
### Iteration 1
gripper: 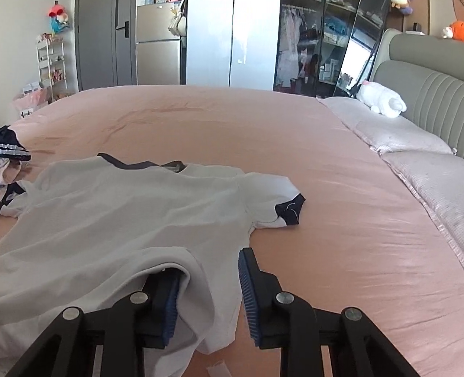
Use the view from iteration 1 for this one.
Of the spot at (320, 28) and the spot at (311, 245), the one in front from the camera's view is the spot at (311, 245).
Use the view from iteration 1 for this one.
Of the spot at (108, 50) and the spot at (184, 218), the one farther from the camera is the spot at (108, 50).

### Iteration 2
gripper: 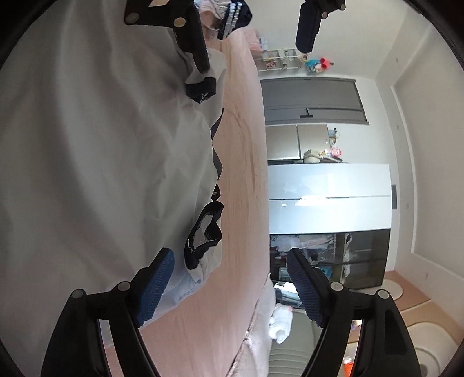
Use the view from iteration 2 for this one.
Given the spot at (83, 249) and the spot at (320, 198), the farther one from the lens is the spot at (320, 198).

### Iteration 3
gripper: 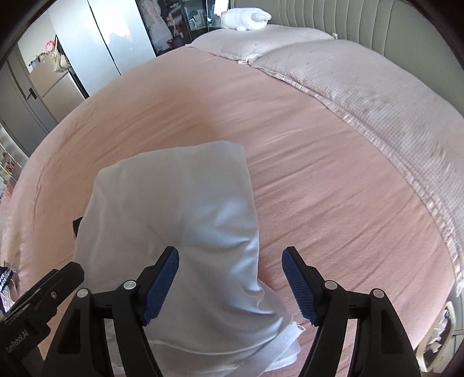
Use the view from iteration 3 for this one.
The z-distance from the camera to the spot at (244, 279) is 13.9 centimeters.
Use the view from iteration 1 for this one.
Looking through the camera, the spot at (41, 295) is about 13.9 centimeters away.
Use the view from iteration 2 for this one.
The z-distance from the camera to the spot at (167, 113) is 15.7 centimeters.
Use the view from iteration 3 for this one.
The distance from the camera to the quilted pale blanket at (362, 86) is 21.9 centimeters.
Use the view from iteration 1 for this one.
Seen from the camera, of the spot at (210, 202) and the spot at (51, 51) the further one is the spot at (51, 51).
